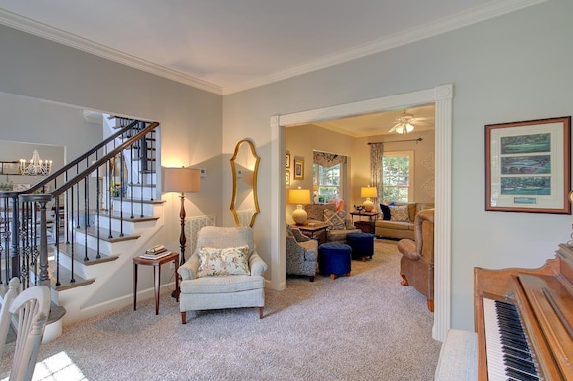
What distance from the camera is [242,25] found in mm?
2643

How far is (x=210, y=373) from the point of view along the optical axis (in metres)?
2.10

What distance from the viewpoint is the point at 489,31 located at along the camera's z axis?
2464mm

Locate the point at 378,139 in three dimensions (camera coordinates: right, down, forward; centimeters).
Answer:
(249, -138, 809)

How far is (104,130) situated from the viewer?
4.97 m

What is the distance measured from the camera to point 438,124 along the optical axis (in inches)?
105

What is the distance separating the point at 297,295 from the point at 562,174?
2743 mm

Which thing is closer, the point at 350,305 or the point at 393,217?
the point at 350,305

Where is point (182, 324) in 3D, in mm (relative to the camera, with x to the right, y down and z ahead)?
(-1020, 1315, 2808)

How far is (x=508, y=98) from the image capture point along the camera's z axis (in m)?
2.39

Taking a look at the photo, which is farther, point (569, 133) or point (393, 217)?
point (393, 217)

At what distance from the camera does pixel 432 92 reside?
2.69m

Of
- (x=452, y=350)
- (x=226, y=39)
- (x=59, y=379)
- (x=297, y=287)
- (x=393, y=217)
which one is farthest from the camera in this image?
(x=393, y=217)

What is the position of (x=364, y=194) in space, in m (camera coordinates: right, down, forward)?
(2.01, 0.11, 7.65)

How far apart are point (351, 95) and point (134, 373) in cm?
316

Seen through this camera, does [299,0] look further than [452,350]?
Yes

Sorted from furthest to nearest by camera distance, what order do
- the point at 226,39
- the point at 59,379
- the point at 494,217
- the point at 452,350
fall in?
the point at 226,39
the point at 494,217
the point at 59,379
the point at 452,350

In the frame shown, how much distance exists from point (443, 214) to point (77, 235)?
14.5 ft

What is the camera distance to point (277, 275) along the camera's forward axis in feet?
12.5

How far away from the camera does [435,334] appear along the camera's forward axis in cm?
266

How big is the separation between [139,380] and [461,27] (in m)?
3.75

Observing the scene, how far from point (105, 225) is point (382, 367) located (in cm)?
381

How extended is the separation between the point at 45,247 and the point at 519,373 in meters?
3.53
